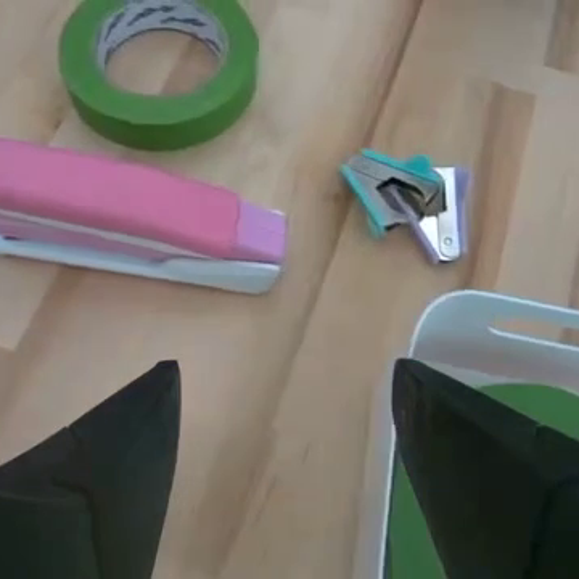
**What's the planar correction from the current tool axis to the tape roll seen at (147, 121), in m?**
left: 0.065, up: 0.043

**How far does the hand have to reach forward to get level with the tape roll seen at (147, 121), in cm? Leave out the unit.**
21.6

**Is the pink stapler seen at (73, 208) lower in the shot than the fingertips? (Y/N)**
N

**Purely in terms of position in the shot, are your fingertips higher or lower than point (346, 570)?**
higher

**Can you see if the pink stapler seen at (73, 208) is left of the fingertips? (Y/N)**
Y

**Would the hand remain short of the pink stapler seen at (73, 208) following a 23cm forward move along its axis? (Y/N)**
N

